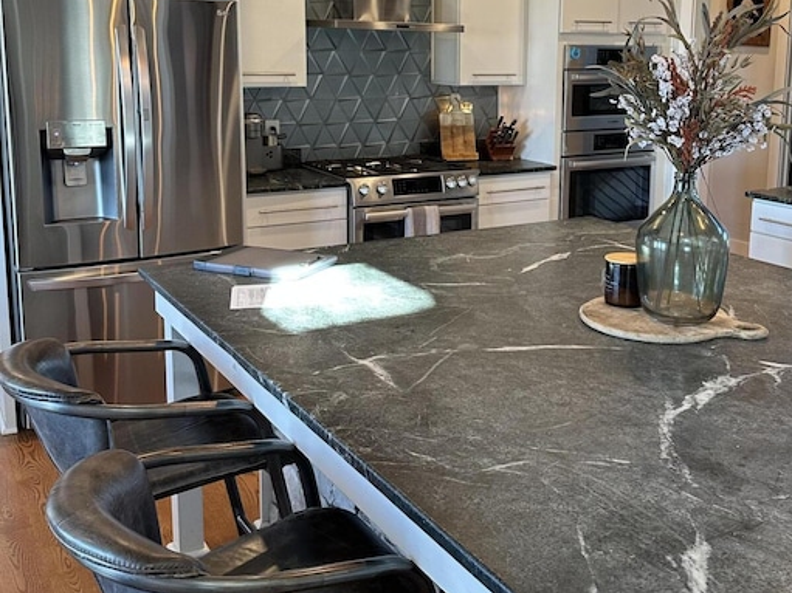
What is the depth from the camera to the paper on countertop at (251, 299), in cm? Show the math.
Opposite edges: (230, 297), (267, 297)
Physical size parallel to the image plane ~ 9.4 cm
Apparent size = 267 - 230 = 37 px
Focal length ~ 900 px
Depth = focal length * physical size / apparent size = 900 * 9.4 / 37 = 228.6 cm
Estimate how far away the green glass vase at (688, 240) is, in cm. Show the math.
Opposite edges: (684, 174), (684, 325)
Physical size parallel to the image plane ~ 34.0 cm
Apparent size = 325 - 174 = 151 px
Depth = focal length * physical size / apparent size = 900 * 34.0 / 151 = 202.6 cm
